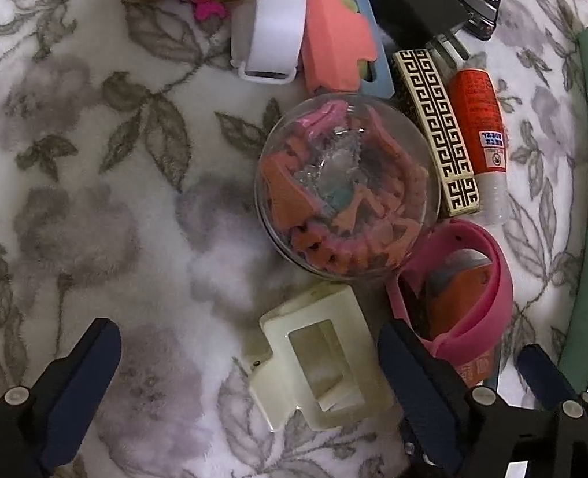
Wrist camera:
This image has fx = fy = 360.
> What is the distance between the camera and the spot at pixel x=378, y=313 (centimetres)? Just the number.
14.7
> What depth does the camera see the spot at pixel x=425, y=224 at (centimetres)? Just the number.
13.1
> Is it the spot at pixel x=133, y=102 or the spot at pixel x=49, y=371 that's farther from the camera?
spot at pixel x=133, y=102
> how far the spot at pixel x=487, y=177 from the spot at pixel x=378, y=313
Report lengths in centimetres. Just the number.
7.8
> How far apart are the spot at pixel x=425, y=224 and the spot at pixel x=49, y=371 in real space, point to point (centimetres)? Just the number.
13.4
> Depth of the spot at pixel x=496, y=124 from the viewer (centimetres)? Just the number.
14.1
> Could you estimate how far the spot at pixel x=4, y=175 is from the camera (centimetres)? Just the number.
12.7
